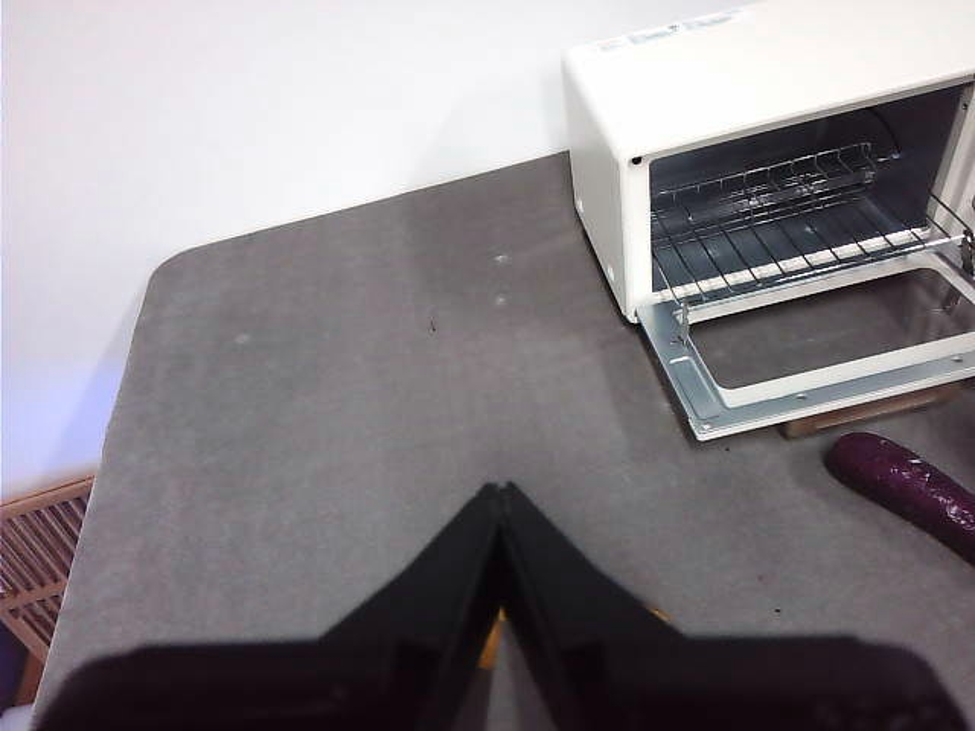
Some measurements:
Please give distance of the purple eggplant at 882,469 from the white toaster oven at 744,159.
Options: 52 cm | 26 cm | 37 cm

37 cm

